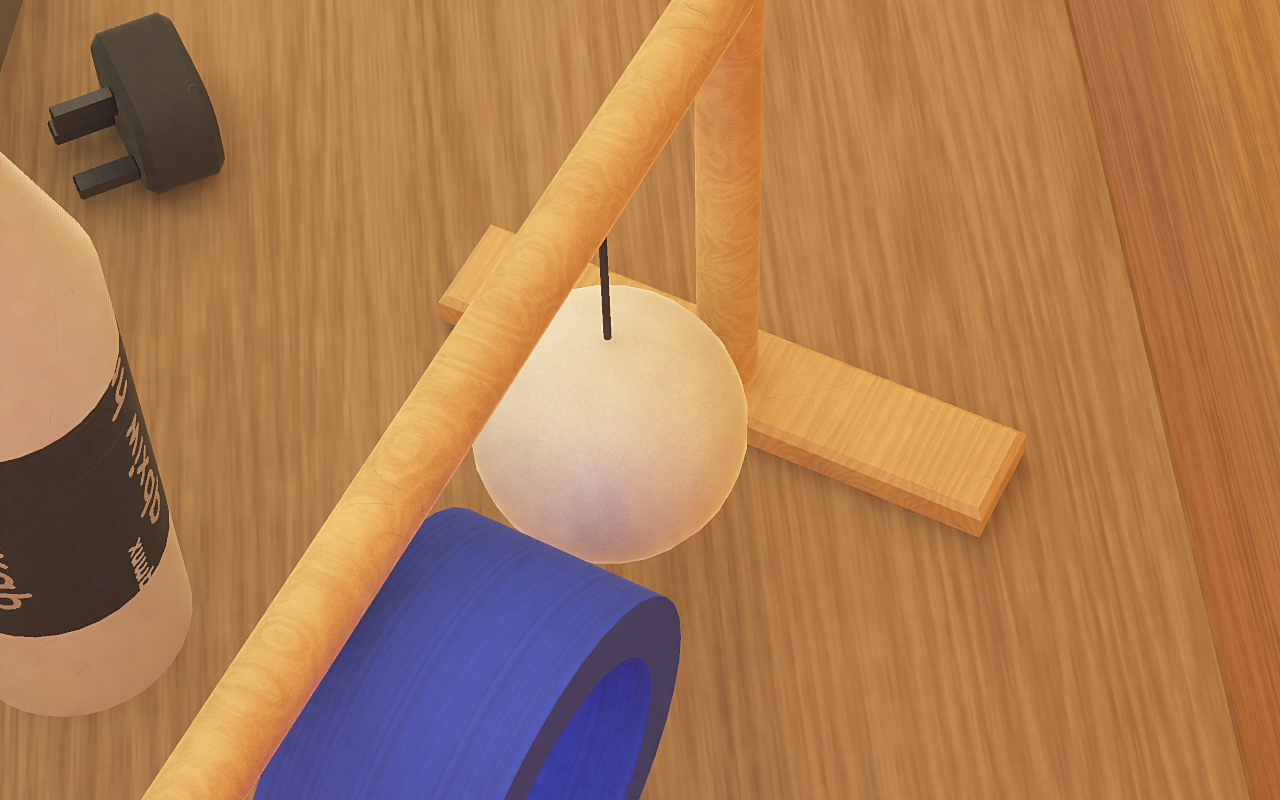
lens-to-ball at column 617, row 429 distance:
685 mm
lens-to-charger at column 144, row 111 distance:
821 mm
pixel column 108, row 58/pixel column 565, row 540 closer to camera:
Pixel column 565, row 540
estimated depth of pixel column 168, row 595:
746 mm
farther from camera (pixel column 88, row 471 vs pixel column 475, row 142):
Pixel column 475, row 142
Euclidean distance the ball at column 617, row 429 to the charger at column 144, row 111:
208 mm
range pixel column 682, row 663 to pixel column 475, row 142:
181 mm
